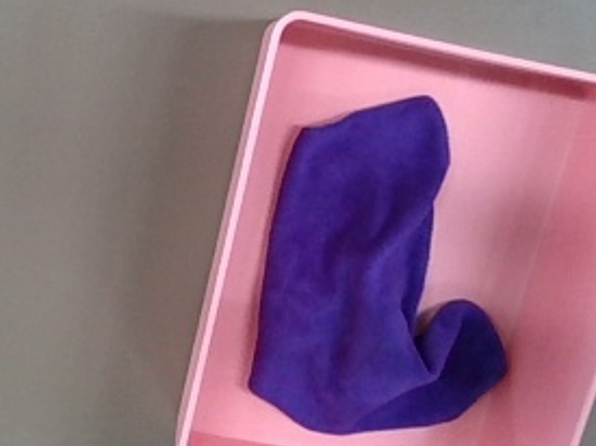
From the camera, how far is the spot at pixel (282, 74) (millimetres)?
Around 550 millimetres.
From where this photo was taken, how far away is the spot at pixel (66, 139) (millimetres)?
Around 541 millimetres.
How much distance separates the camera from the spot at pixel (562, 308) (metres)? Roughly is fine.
Around 0.58 metres.
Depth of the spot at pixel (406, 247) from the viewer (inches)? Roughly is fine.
Around 23 inches.
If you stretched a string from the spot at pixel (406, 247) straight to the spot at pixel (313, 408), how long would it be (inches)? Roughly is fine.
Around 5 inches.
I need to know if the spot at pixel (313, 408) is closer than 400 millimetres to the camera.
No.
